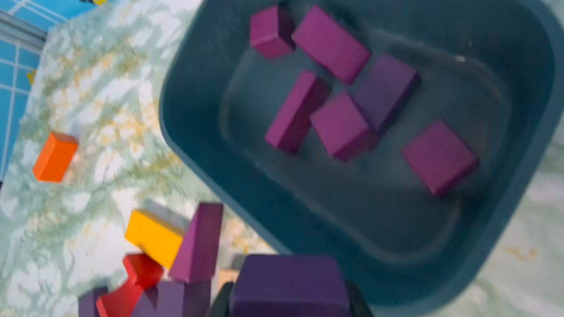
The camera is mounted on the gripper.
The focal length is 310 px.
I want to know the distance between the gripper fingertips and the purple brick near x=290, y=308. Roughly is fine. Around 0.02 metres, I'd say.
